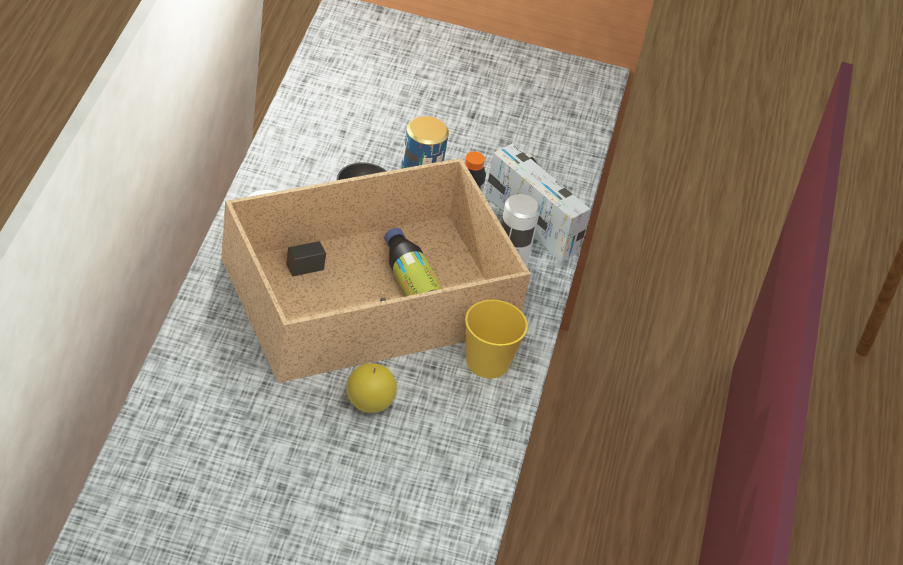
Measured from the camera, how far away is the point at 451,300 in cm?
273.0

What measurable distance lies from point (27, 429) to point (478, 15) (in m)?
1.158

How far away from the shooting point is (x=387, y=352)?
9.044 feet

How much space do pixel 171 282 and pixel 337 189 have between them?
564mm

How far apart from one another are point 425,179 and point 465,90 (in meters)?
0.364

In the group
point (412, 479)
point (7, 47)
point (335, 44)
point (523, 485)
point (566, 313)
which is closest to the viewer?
point (412, 479)

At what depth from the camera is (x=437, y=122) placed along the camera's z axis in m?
2.968

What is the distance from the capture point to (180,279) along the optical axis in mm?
3365

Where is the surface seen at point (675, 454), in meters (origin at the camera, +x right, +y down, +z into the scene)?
(0.426, 0.327, 3.607)

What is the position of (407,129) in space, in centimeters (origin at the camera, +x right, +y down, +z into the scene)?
(-6.9, -23.8, 295.2)

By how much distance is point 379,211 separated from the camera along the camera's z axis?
2922 mm

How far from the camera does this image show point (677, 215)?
408.8cm

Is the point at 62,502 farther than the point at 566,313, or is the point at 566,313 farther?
the point at 566,313

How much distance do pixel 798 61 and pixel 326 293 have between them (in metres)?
2.050

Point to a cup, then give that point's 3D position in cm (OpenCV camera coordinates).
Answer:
[493, 337], at (6.2, 8.1, 279.7)

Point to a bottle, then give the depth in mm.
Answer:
(410, 265), 2834 mm

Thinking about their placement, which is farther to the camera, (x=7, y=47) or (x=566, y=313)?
(x=7, y=47)

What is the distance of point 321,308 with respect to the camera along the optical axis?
2817 millimetres

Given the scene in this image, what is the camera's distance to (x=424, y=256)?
2861mm
